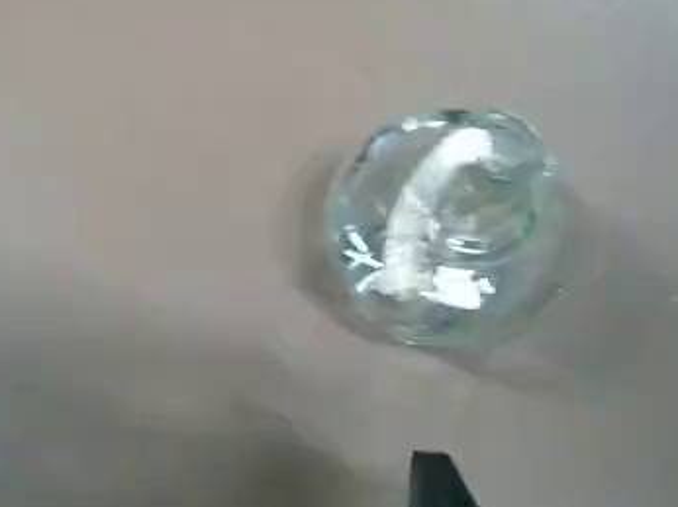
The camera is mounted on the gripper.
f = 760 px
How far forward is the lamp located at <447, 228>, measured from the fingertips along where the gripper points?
2.5in
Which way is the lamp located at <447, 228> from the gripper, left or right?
Right
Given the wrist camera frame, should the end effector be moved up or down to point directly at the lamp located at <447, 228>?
Up
